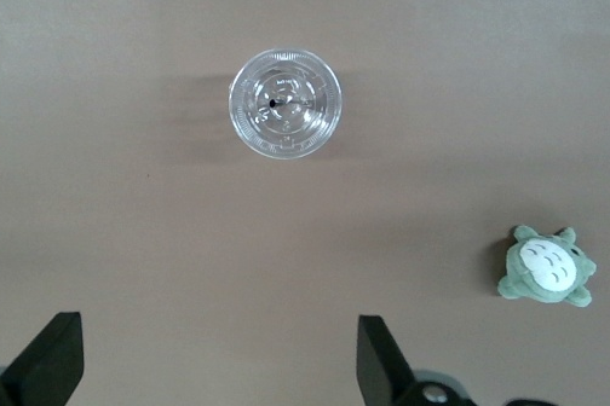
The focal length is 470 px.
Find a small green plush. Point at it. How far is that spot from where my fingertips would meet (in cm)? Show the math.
Where the fingertips would meet: pixel (225, 326), depth ≈ 16.4 cm
Small green plush: pixel (547, 270), depth ≈ 53.5 cm
Forward = object depth − fingertip depth = 53.5 − 16.4 = 37.1 cm
Right of the fingertips ≈ 34.7 cm
Down from the fingertips ≈ 7.1 cm
Total distance = √(forward² + right² + down²) = √(37.1² + 34.7² + 7.1²) = 51.3 cm
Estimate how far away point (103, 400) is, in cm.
62.5
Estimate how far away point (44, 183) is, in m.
0.57
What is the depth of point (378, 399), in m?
0.12
